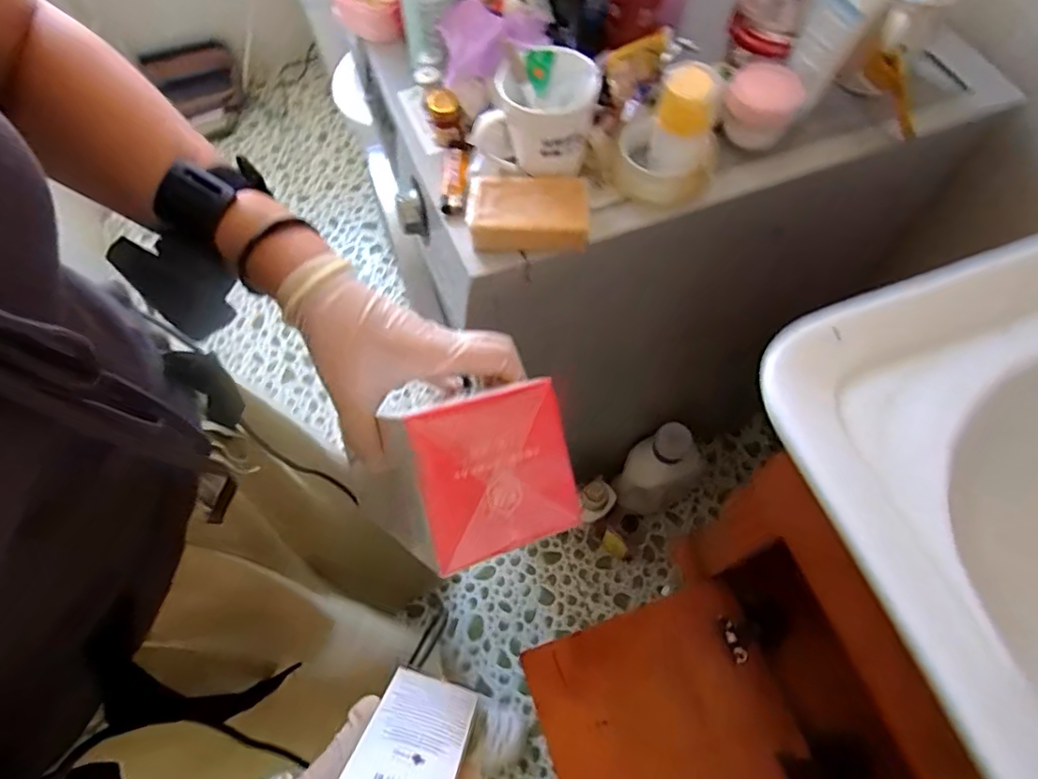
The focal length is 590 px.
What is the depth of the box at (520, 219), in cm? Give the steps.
Edges: (466, 214), (589, 214)
True size ≈ 11.1 cm
Apparent size = 589 - 466 = 123 px
Distance = focal length * true size / apparent size = 590 * 11.1 / 123 = 53.2 cm
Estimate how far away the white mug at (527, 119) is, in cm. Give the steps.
Edges: (473, 125), (592, 125)
True size ≈ 10.5 cm
Apparent size = 592 - 473 = 119 px
Distance = focal length * true size / apparent size = 590 * 10.5 / 119 = 52.1 cm
